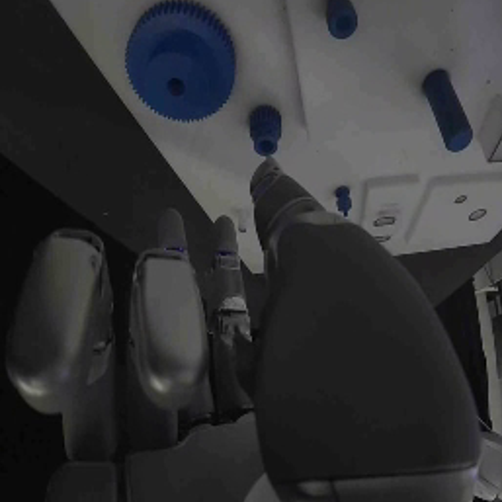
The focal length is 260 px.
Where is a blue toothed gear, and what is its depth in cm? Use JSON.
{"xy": [178, 57], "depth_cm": 10.8}
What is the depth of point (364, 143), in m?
0.183
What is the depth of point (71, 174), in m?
0.205
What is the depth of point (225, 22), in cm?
11.2
